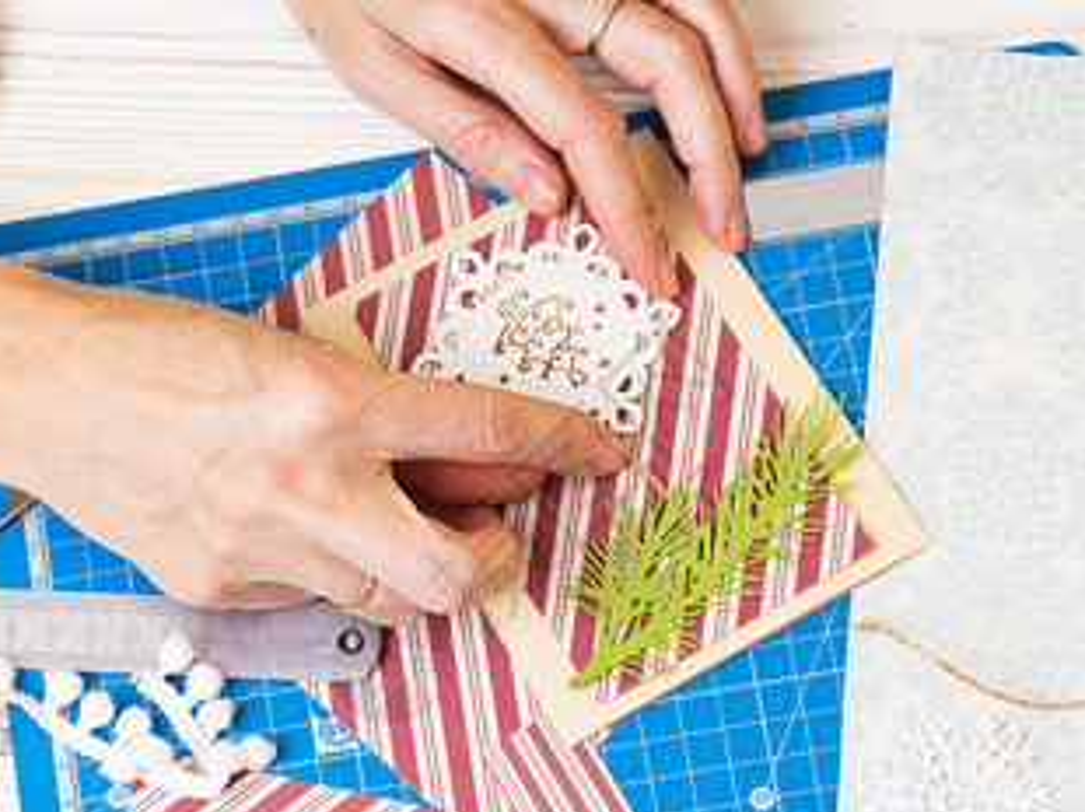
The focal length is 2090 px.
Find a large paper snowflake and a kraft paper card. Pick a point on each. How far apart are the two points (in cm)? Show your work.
Large paper snowflake: at (960, 799), depth ≈ 56.1 cm
Kraft paper card: at (631, 386), depth ≈ 56.9 cm
Gap in the image plane ≈ 14.2 cm
Depth gap = 56.9 − 56.1 = 0.8 cm
Straight-line distance = √(gap in the image plane² + depth gap²) = √(14.2² + 0.8²) = 14.2 cm
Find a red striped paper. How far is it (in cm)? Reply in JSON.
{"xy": [435, 652], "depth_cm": 57.3}
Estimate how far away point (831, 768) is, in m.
0.567
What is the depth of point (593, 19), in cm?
55.3
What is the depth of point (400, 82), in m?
0.560
